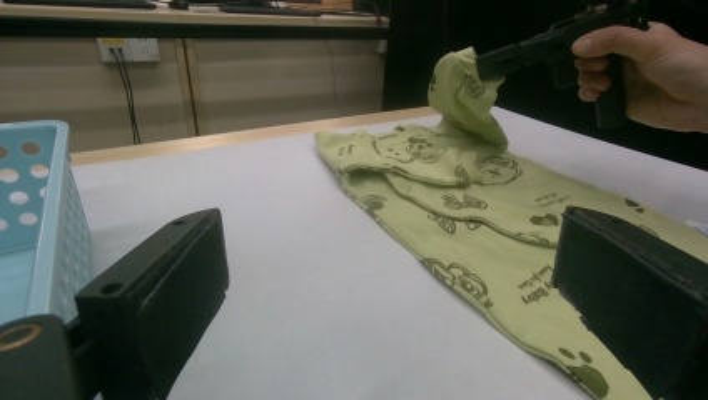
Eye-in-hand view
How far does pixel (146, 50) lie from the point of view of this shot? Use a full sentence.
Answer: The depth at pixel (146, 50) is 47.7 inches.
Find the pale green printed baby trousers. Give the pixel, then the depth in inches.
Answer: (501, 207), 13.1 inches
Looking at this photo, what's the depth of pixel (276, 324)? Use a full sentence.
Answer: The distance from the camera to pixel (276, 324) is 8.1 inches.
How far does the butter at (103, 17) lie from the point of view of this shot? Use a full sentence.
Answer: I don't see the butter anywhere in the frame.
